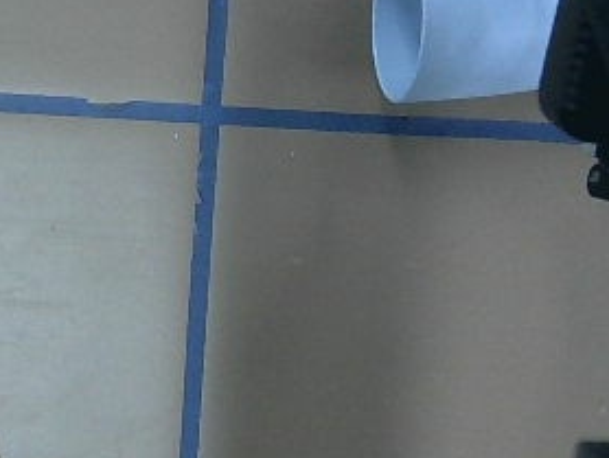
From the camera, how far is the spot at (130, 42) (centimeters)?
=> 51.8 centimeters.
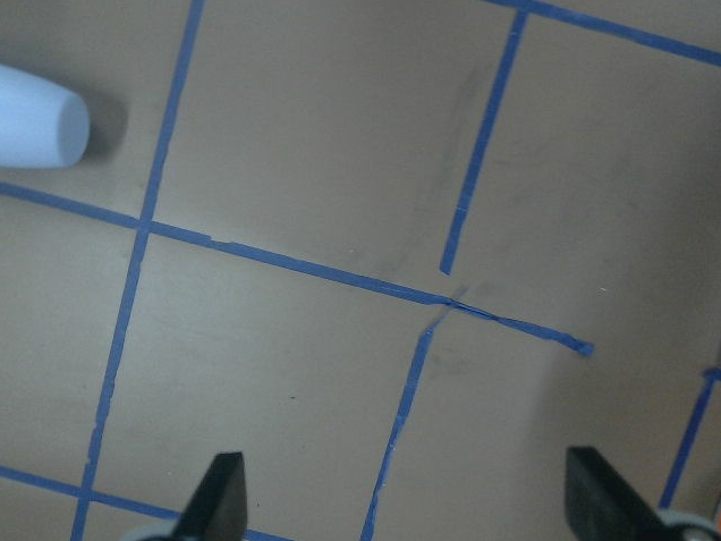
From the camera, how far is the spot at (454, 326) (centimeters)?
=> 43.3 centimeters.
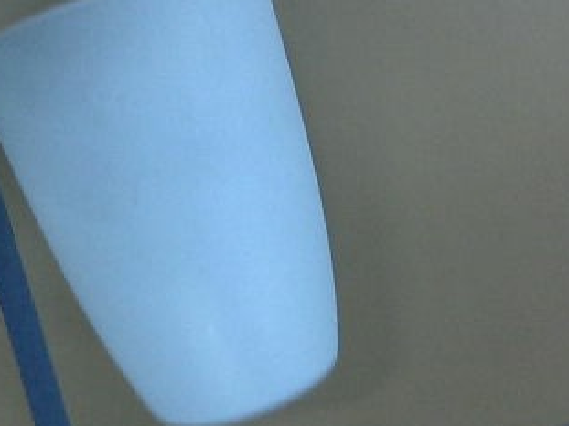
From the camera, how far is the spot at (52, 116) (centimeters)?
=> 20.5 centimeters.
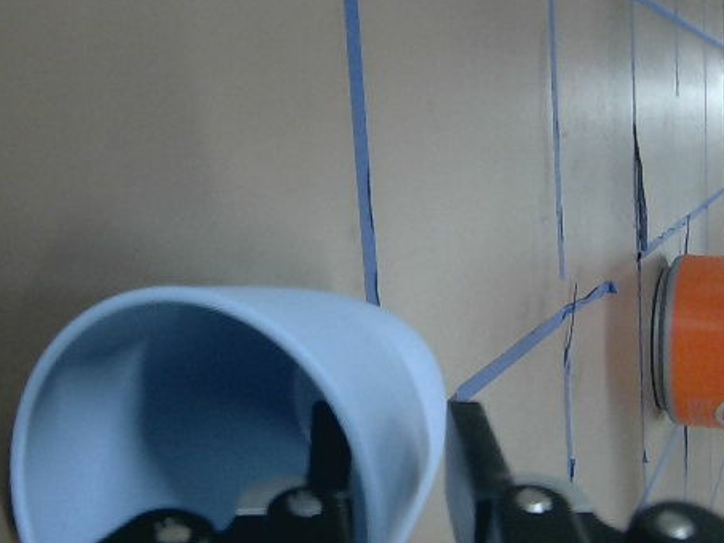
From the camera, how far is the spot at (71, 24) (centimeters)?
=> 17.4 centimeters.
